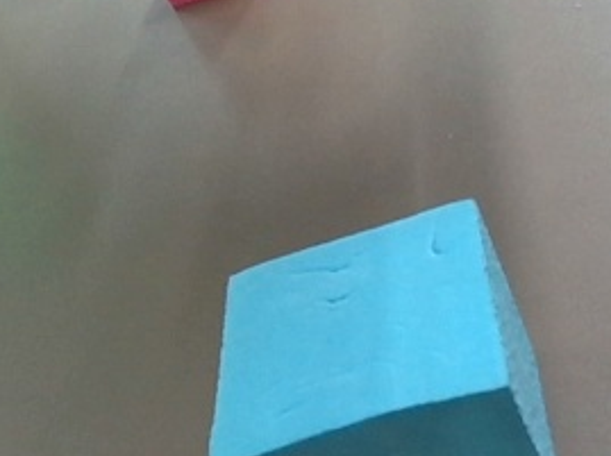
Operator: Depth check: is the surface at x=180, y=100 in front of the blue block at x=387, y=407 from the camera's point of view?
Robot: no
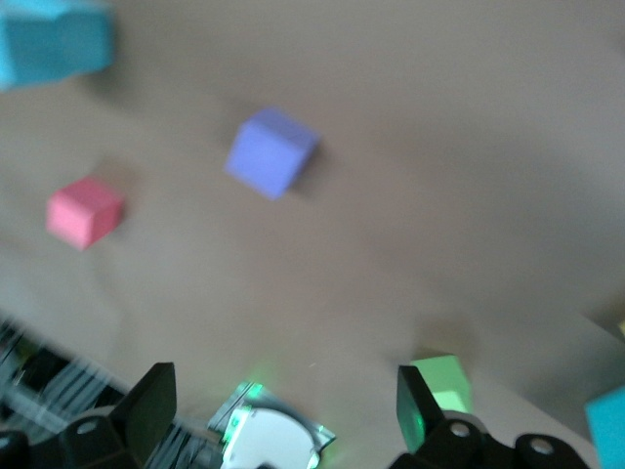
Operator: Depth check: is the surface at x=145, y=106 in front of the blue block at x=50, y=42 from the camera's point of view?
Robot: no
